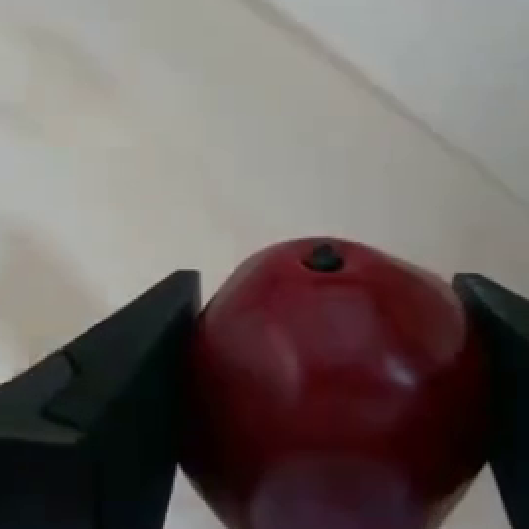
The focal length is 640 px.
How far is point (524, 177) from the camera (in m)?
0.126
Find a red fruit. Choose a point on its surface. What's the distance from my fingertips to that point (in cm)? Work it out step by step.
Where the fingertips would meet: pixel (330, 300), depth ≈ 10.9 cm
Red fruit: pixel (337, 431), depth ≈ 7.6 cm
Ahead = object depth - fingertip depth = 7.6 - 10.9 = -3.3 cm
Right of the fingertips ≈ -0.2 cm
Down from the fingertips ≈ 1.0 cm
Total distance = √(ahead² + right² + down²) = √((-3.3)² + (-0.2)² + 1.0²) = 3.5 cm
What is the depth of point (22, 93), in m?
0.181
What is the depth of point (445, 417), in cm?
8.0
